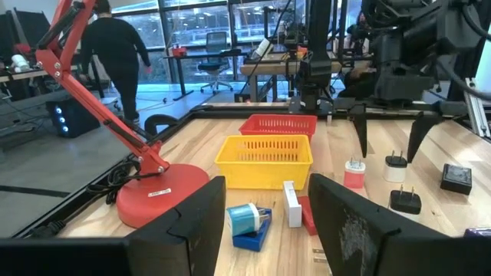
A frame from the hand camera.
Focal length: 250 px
If a zoomed-in crop is centered on the blue block located at (249, 241) and I want it on the black plug-like cube located at (457, 175) instead, which way do I slide the crop, left or right?
Options: left | right
right

Pulling the black plug-like cube located at (457, 175) to centre it in the picture: is the leading edge its left or right side?
Options: right | left
left

